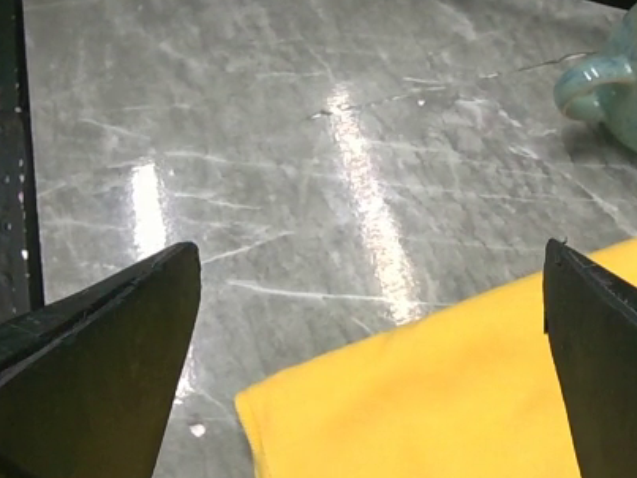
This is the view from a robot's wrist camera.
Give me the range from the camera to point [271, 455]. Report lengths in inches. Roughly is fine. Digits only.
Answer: 13
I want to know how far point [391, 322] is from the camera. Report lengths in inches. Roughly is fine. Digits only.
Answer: 14
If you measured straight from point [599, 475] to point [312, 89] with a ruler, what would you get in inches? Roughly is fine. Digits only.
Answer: 14
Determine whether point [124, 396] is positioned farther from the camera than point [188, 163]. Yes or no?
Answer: No
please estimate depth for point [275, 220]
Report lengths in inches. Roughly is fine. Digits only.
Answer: 15
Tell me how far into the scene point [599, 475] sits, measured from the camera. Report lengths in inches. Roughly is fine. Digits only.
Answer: 4
